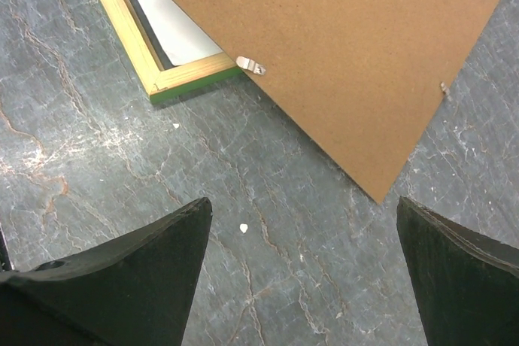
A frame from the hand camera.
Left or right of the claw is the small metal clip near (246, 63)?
left
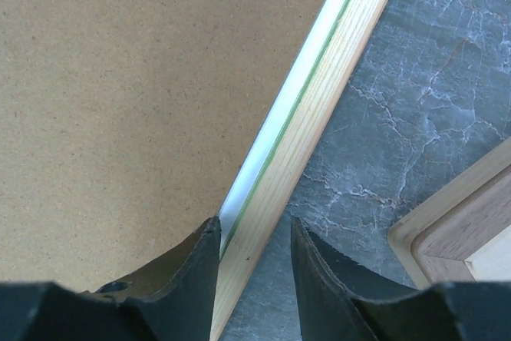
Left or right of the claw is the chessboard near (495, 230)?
right
